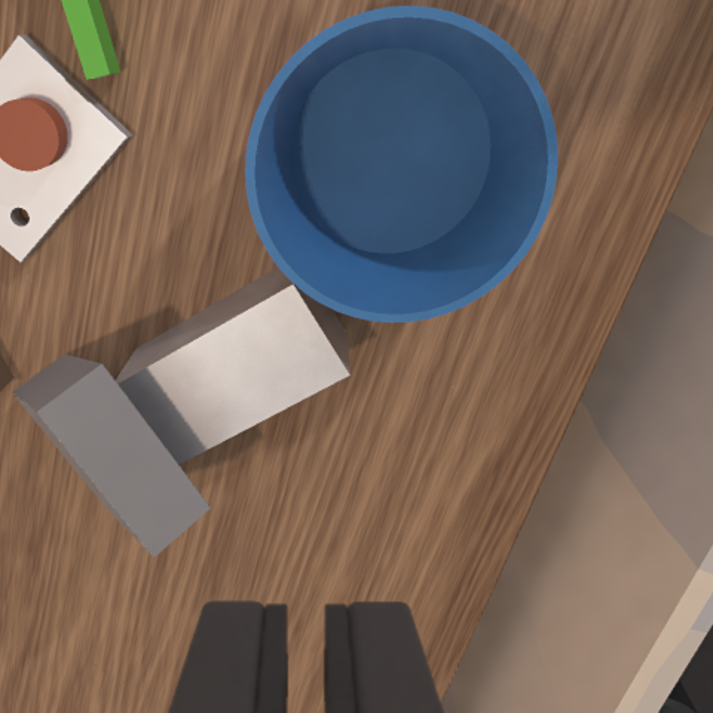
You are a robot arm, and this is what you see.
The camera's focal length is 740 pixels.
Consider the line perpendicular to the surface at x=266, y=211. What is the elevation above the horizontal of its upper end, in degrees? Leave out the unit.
9
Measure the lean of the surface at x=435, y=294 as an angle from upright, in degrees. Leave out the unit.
8
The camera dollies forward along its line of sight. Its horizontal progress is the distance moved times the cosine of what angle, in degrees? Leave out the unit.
67
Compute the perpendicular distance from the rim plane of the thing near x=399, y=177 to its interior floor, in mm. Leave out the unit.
64
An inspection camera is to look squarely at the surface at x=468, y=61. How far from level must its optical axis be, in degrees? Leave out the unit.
11
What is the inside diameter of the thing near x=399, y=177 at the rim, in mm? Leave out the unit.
123
